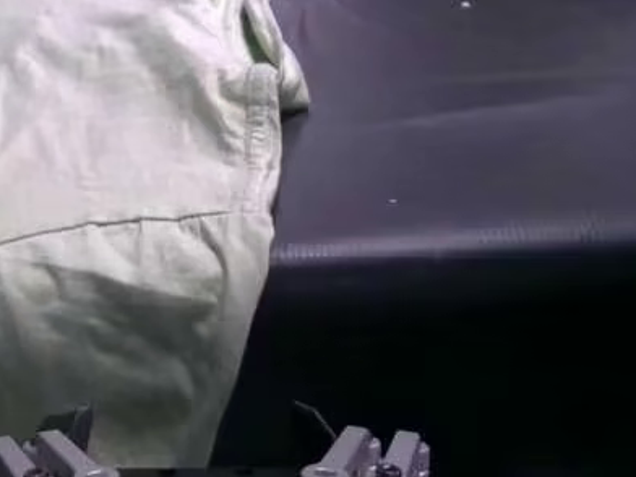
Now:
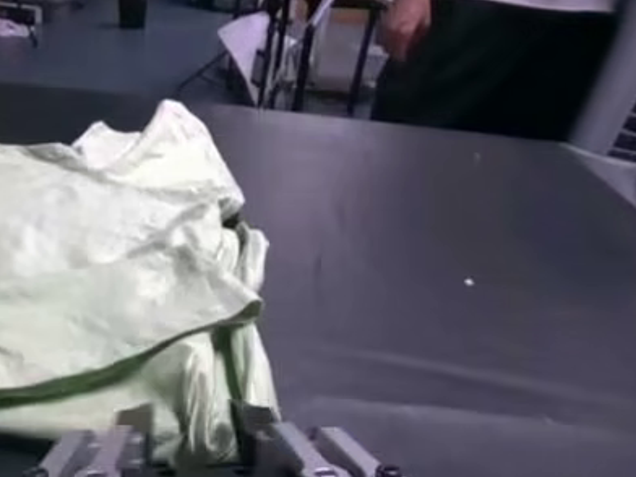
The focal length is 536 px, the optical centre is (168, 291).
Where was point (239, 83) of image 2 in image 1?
out of view
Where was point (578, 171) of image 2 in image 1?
out of view
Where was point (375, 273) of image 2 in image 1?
[373, 17]
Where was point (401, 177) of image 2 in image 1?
out of view
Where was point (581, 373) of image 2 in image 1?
[615, 52]
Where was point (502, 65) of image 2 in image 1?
out of view
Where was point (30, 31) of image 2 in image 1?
out of view
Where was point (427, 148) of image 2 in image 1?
out of view
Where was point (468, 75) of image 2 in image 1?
out of view
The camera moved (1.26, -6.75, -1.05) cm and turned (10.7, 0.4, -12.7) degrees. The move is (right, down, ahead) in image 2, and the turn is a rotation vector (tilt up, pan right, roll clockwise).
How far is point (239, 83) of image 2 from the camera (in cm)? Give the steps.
In image 1: out of view, so can't triangulate
Depth by eye: about 345.9 cm
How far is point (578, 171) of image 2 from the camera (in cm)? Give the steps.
In image 1: out of view, so can't triangulate
Depth by eye: about 56.8 cm
